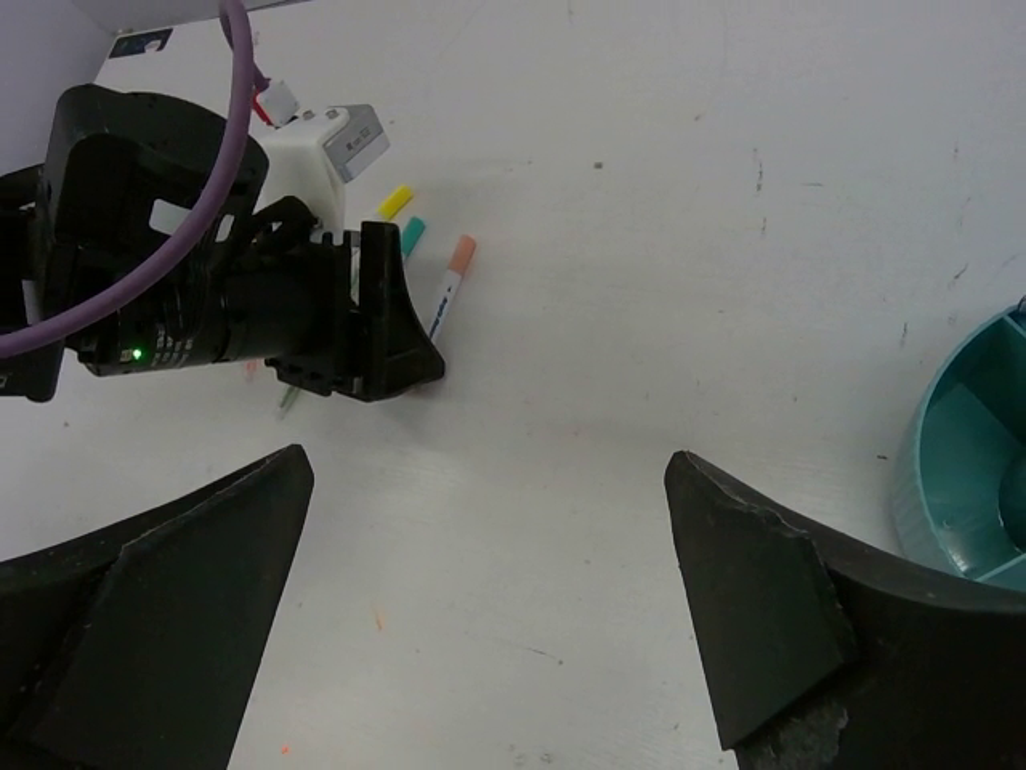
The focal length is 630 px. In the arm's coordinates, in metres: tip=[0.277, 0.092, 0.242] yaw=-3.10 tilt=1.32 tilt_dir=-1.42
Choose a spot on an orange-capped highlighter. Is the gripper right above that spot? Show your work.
Orange-capped highlighter: at (465, 249)
Spot straight below the gripper: (657, 578)
Offset right in the image ≈ -0.118 m
Offset up in the image ≈ 0.238 m
Image right, in the arm's axes = (cos(yaw), sin(yaw)) = (cos(-3.10), sin(-3.10)) = (-0.999, -0.042)
Image up, in the arm's axes = (-sin(yaw), cos(yaw)) = (0.042, -0.999)
Move = offset right · image right + offset up · image up = -0.118 · (-0.999, -0.042) + 0.238 · (0.042, -0.999) = (0.128, -0.233) m
Target = tip + move = (0.277, 0.092) + (0.128, -0.233) = (0.405, -0.141) m
Length of the move = √(0.128² + (-0.233)²) = 0.266 m
Lined up (within 0.02 m)? 0.266 ≥ 0.02, so no
